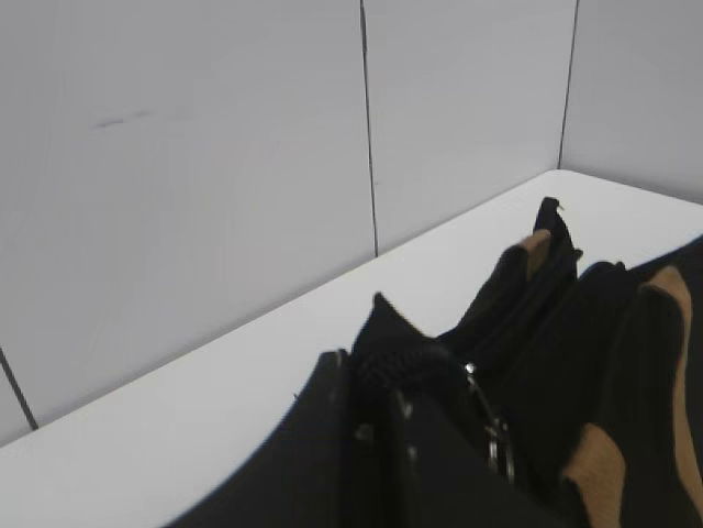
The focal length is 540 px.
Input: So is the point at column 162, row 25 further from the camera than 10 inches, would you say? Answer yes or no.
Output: Yes.
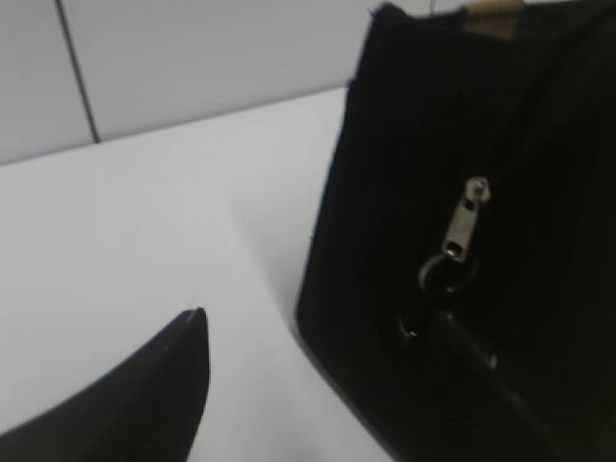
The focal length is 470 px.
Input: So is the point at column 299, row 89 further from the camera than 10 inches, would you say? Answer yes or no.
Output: Yes.
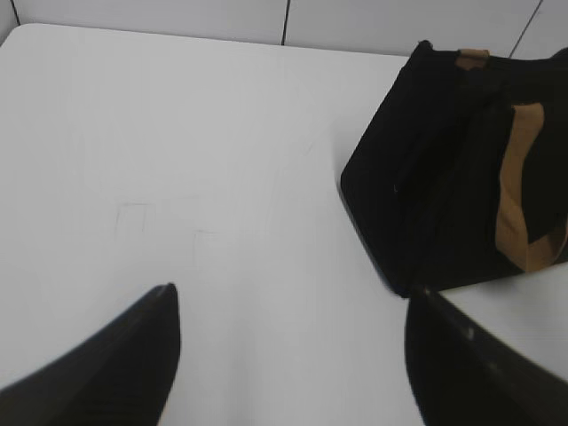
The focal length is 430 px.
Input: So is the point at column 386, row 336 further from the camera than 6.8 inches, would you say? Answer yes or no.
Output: Yes.
